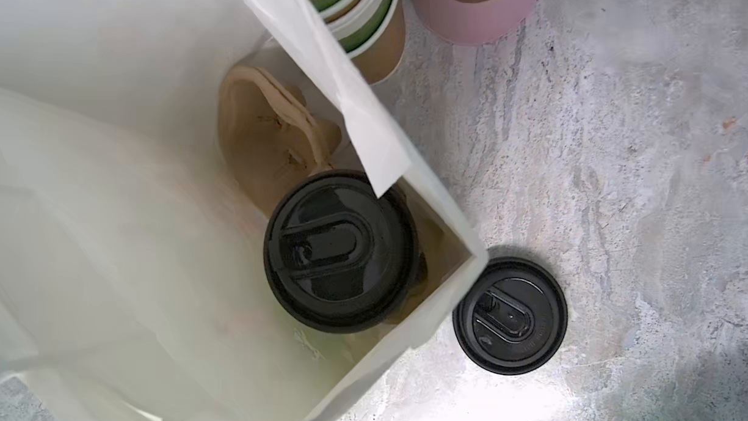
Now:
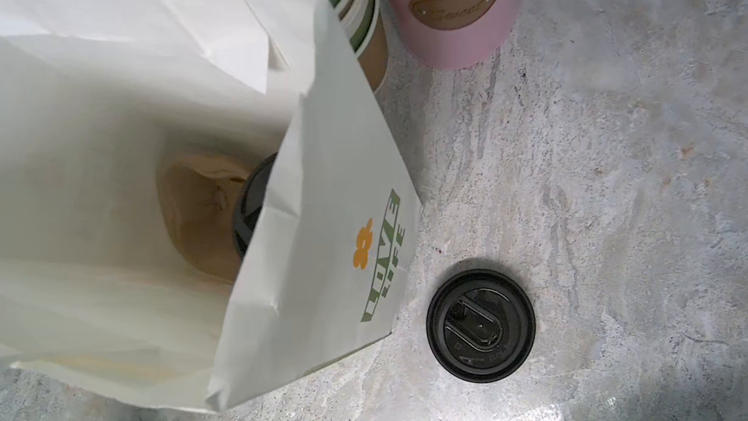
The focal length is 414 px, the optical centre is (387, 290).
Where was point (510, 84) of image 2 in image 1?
[536, 58]
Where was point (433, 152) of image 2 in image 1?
[455, 135]
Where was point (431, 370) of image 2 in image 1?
[457, 362]
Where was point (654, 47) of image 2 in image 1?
[693, 13]
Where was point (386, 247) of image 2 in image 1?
moved
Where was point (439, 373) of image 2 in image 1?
[466, 365]
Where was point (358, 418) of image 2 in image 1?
[383, 413]
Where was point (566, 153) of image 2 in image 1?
[597, 131]
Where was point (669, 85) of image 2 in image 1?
[709, 54]
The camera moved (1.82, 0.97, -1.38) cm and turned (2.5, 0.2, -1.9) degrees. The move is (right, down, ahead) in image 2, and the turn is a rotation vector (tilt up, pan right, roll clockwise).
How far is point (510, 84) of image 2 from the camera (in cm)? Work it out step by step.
In image 1: (536, 58)
Lens distortion: small, but non-square pixels can throw off triangulation
Depth ≈ 34.4 cm
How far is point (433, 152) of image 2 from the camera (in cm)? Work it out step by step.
In image 1: (455, 135)
Lens distortion: small, but non-square pixels can throw off triangulation
Depth ≈ 36.0 cm
